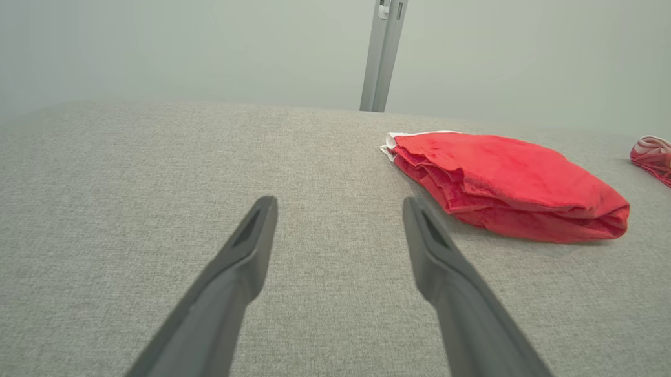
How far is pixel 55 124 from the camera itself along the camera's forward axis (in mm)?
328

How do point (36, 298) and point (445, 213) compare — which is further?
point (445, 213)

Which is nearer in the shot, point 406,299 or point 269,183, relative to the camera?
point 406,299

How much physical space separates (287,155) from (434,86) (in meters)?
0.592

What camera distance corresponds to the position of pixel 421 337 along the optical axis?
186 mm

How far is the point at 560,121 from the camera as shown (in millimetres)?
894

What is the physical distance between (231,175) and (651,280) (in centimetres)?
35.7

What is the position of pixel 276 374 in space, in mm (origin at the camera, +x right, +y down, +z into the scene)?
(-30, 98, 163)

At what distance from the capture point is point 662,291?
0.769ft

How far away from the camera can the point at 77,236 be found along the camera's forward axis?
21.0 centimetres

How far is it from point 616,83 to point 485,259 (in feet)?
3.101

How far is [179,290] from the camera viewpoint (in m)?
0.189

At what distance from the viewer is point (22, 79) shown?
0.618m

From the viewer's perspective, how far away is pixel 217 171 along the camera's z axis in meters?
0.288

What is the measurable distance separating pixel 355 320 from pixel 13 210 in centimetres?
26.2

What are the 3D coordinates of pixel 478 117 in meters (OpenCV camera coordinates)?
(0.386, -0.191, 0.855)

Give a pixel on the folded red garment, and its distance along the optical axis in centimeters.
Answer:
[511,180], 24.0 centimeters

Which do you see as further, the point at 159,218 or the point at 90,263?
the point at 159,218
